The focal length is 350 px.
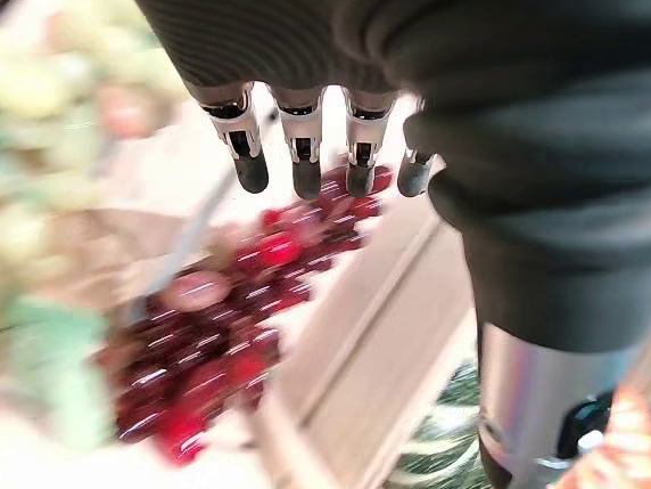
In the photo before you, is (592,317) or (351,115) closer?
(592,317)

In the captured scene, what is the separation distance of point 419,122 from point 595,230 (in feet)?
0.089

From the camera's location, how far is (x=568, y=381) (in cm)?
5.3

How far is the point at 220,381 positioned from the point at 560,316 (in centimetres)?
17.9

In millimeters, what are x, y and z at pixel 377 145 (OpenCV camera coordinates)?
(21, -40, 150)

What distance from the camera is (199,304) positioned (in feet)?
0.635

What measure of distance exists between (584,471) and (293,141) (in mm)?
420

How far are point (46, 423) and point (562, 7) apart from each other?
0.707 feet

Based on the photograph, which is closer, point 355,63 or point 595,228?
point 595,228

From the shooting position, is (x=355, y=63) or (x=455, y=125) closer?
(x=455, y=125)

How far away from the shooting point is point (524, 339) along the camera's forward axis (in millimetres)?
53

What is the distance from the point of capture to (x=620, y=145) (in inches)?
1.45

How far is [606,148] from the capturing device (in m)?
0.037

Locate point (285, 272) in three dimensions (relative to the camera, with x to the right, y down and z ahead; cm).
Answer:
(-2.5, 1.8, 21.7)

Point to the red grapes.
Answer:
[208, 343]

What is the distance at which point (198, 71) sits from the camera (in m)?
0.085

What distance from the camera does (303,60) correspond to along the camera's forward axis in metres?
0.074

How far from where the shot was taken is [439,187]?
5.7 centimetres
